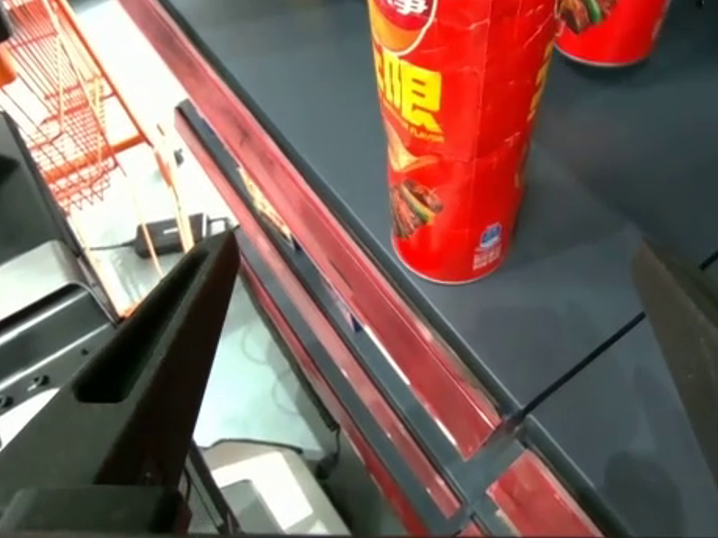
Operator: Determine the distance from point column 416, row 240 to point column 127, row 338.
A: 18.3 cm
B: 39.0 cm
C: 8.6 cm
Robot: A
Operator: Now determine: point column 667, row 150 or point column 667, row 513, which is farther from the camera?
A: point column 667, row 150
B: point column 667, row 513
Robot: A
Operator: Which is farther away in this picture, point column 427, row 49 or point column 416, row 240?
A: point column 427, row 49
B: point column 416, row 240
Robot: B
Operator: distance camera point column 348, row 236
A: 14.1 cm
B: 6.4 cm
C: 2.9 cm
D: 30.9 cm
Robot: D
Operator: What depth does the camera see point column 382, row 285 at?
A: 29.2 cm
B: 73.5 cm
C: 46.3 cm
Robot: A
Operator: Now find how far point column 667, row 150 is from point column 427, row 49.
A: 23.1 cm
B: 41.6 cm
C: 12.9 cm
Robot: A
